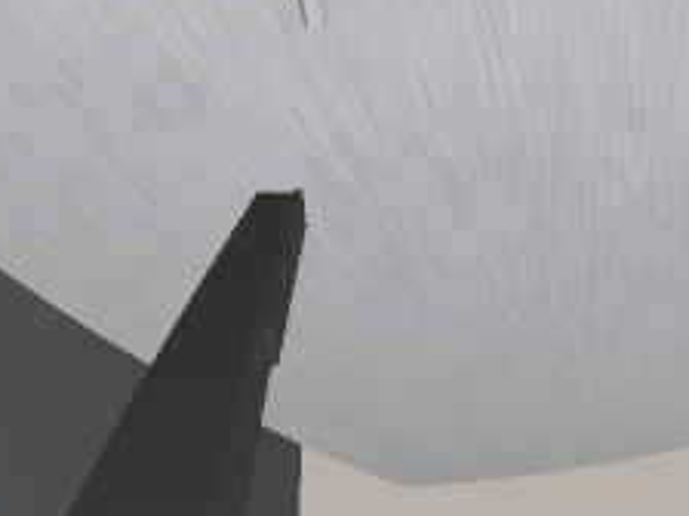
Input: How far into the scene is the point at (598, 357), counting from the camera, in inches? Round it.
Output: 18 inches.
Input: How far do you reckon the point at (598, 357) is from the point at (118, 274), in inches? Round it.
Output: 14 inches.
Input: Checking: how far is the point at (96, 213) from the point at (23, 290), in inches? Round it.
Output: 16 inches.
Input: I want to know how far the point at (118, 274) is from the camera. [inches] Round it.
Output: 13 inches.
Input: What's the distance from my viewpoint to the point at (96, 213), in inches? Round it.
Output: 11 inches.
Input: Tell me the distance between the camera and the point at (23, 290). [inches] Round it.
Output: 24 inches.
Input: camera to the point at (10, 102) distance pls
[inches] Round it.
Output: 8 inches.
